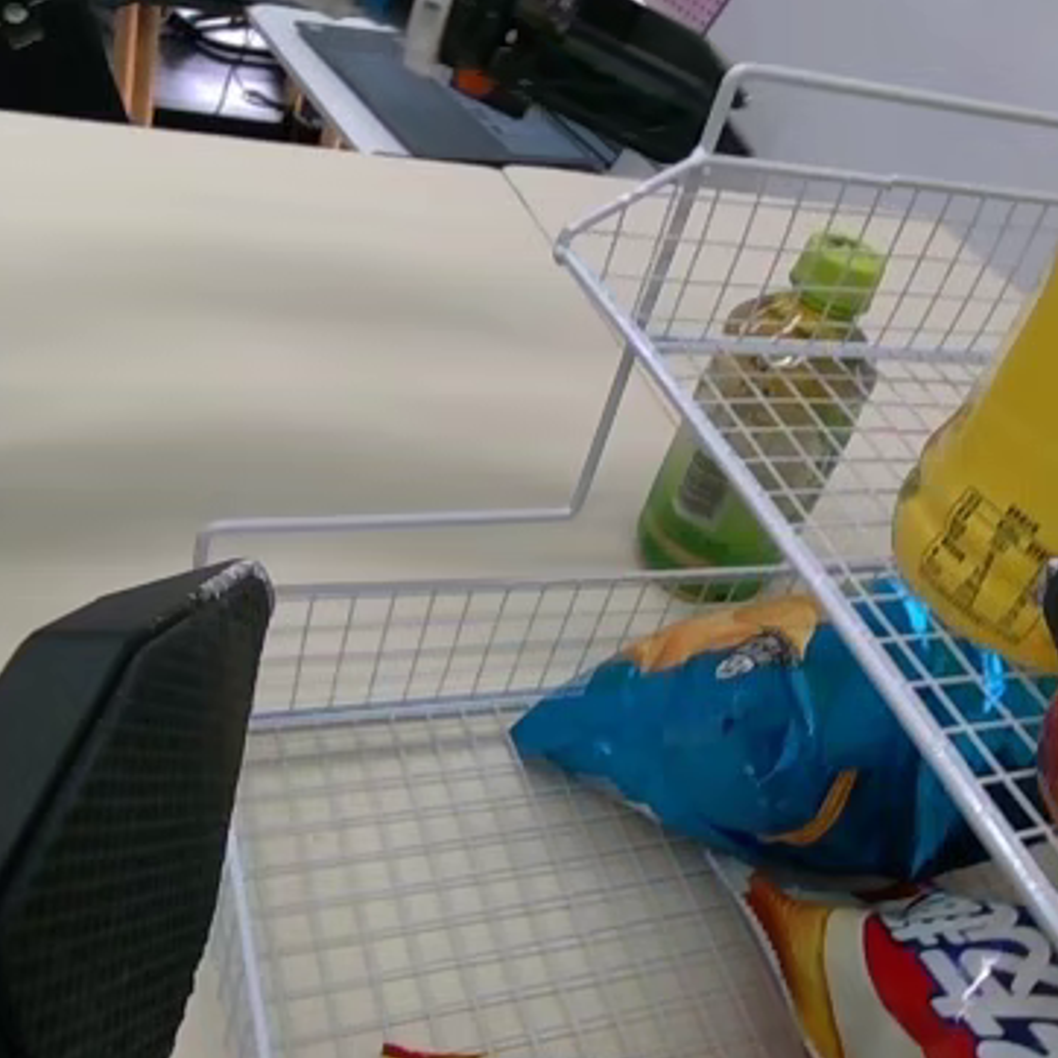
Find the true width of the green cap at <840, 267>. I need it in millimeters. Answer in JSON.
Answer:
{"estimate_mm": 29}
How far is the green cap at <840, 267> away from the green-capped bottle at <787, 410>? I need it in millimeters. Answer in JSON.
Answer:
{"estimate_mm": 51}
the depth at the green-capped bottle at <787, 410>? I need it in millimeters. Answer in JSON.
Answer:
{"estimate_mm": 398}
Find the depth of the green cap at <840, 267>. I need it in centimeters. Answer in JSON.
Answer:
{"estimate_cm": 38.4}
